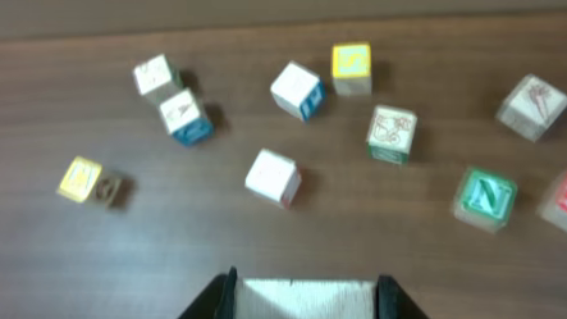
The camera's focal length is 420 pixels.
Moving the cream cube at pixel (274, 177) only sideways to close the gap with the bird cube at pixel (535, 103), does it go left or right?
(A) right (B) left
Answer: A
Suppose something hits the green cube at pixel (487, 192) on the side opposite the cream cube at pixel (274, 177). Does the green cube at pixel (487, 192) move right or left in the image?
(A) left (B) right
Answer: A
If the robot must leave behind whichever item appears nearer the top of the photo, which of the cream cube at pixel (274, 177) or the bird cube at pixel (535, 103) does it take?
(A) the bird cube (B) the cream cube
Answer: B
